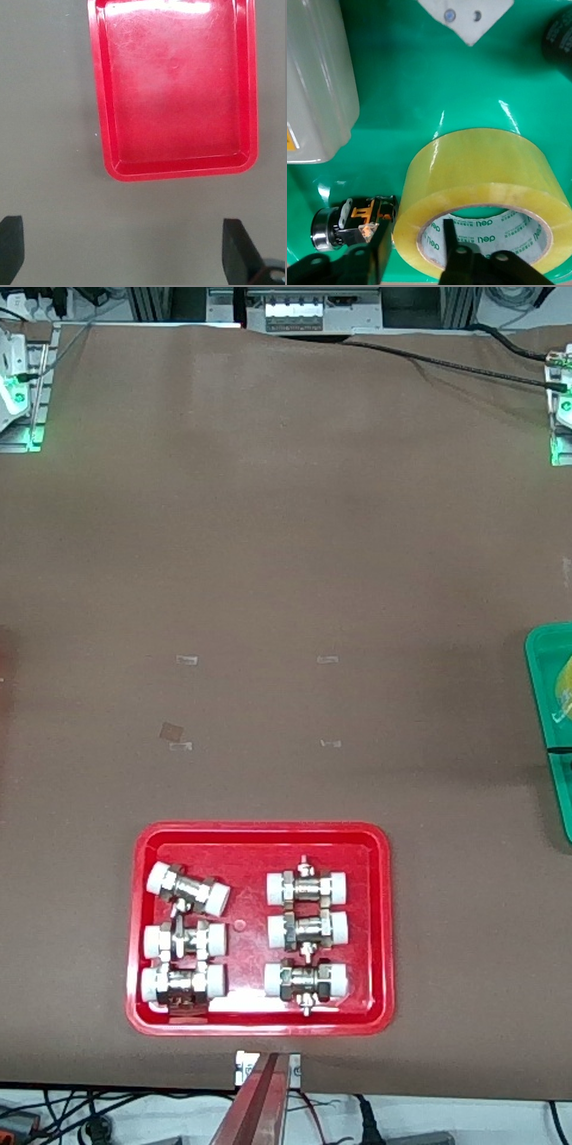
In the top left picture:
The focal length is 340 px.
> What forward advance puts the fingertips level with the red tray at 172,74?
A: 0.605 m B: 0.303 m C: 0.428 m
C
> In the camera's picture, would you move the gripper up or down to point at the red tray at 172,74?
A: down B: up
B
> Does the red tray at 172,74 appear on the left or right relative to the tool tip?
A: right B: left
A
